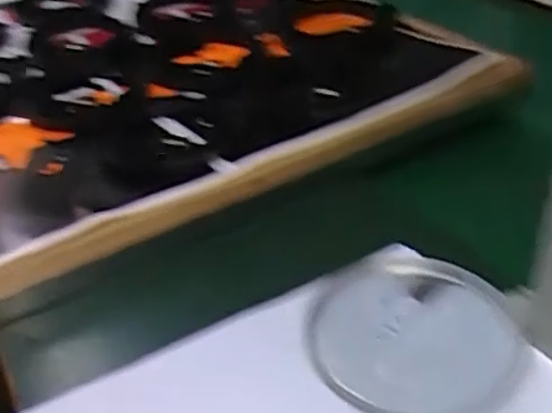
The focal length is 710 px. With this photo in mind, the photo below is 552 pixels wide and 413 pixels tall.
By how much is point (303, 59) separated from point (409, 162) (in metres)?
0.151

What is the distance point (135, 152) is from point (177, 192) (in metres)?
0.076

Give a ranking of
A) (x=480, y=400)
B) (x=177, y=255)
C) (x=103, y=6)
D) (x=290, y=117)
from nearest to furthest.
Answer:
(x=480, y=400) < (x=177, y=255) < (x=290, y=117) < (x=103, y=6)

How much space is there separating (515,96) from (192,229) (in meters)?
0.335

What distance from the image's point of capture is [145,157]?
1.955ft

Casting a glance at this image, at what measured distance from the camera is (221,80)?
2.334ft

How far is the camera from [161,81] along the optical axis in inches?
28.41

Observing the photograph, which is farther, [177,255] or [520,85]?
[520,85]

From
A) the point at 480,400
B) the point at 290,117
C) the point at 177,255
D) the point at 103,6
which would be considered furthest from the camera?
the point at 103,6

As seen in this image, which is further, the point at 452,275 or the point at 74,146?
the point at 74,146

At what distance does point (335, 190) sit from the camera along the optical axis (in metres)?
0.621

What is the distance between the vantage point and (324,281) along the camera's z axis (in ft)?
1.755

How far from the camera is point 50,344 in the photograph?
1.777 ft

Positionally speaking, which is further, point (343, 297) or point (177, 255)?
point (177, 255)

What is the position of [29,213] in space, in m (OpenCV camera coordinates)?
(-0.196, 0.006, 0.544)

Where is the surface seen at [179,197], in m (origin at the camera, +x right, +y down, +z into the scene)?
(-0.076, -0.007, 0.556)

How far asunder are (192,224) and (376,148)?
18.2 centimetres

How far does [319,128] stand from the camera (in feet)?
2.041

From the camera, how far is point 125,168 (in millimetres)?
576

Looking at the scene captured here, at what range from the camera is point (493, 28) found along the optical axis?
0.917 m

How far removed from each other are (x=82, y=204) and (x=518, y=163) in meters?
0.402

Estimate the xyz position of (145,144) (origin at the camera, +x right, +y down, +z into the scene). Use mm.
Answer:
(-116, -55, 618)

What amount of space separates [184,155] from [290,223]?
0.106 meters
